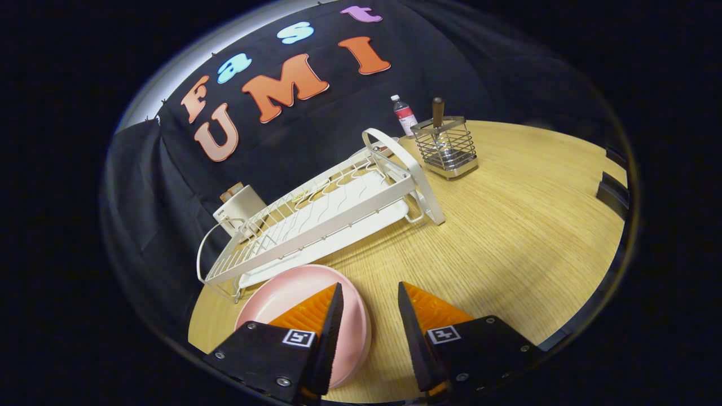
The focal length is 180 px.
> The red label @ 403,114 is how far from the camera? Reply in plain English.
Along the camera's viewing axis, the red label @ 403,114 is 51.7 cm out.
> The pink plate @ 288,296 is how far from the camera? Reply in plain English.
Along the camera's viewing axis, the pink plate @ 288,296 is 21.2 cm out.
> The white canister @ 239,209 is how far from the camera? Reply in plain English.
Along the camera's viewing axis, the white canister @ 239,209 is 49.9 cm out.
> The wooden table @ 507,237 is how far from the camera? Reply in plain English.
Along the camera's viewing axis, the wooden table @ 507,237 is 13.8 cm out.
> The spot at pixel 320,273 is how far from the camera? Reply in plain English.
Along the camera's viewing axis, the spot at pixel 320,273 is 20.9 cm out.
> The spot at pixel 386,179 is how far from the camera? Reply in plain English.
Along the camera's viewing axis, the spot at pixel 386,179 is 39.6 cm out.
